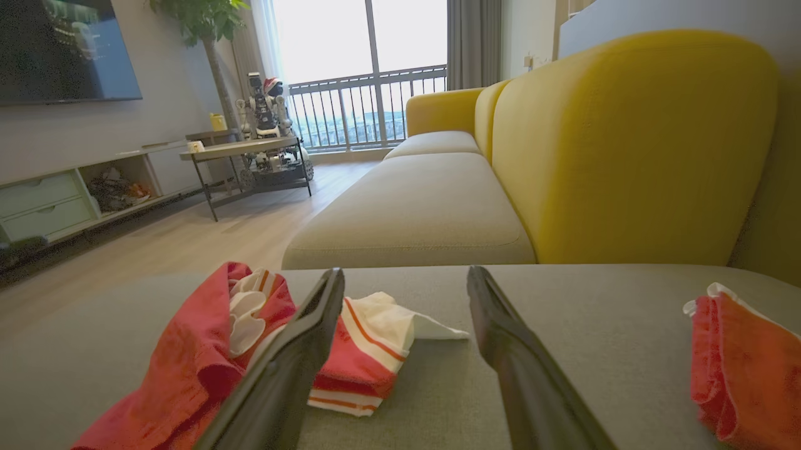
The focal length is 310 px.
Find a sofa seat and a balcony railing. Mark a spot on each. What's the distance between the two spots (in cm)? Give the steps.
Sofa seat: pixel (423, 214), depth ~ 71.9 cm
Balcony railing: pixel (346, 110), depth ~ 329.8 cm
Offset across the image ~ 133.2 cm
Depth offset = 329.8 - 71.9 = 257.9 cm
Straight-line distance = sqrt(offset across the image**2 + depth offset**2) = sqrt(133.2**2 + 257.9**2) = 290.3 cm
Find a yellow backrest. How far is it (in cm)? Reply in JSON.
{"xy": [632, 132], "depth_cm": 40.7}
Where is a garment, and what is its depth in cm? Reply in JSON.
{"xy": [729, 364], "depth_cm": 19.6}
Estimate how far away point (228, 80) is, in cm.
279.3
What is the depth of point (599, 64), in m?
0.420
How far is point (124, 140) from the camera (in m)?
2.081
